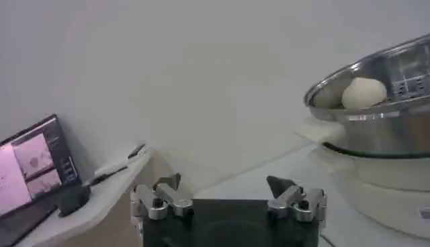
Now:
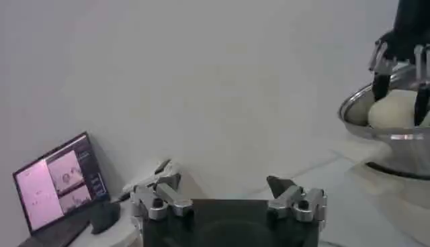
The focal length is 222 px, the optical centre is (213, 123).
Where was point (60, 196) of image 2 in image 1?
[27, 181]
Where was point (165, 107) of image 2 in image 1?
[140, 91]
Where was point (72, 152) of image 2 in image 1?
[41, 135]
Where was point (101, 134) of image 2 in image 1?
[72, 117]
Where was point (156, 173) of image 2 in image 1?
[129, 157]
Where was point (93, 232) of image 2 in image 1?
[59, 215]
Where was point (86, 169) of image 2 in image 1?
[56, 153]
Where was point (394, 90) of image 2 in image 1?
[356, 78]
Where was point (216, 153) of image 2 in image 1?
[190, 138]
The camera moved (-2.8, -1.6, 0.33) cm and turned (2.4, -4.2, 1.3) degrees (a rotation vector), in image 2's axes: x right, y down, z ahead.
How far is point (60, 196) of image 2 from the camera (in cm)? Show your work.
Same point in image 1: (27, 181)
Lens distortion: small
Without the rotation = (27, 181) rotated by (-2.4, 4.2, -1.3) degrees = (53, 191)
Disparity in x = 53 − 60 = -7 px, too small to triangulate
Depth ≈ 75.8 cm
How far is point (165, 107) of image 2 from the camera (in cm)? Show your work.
Same point in image 1: (140, 91)
Lens distortion: small
Without the rotation = (140, 91) rotated by (-2.4, 4.2, -1.3) degrees = (157, 102)
Disparity in x = 157 − 165 = -8 px, too small to triangulate
Depth ≈ 70.9 cm
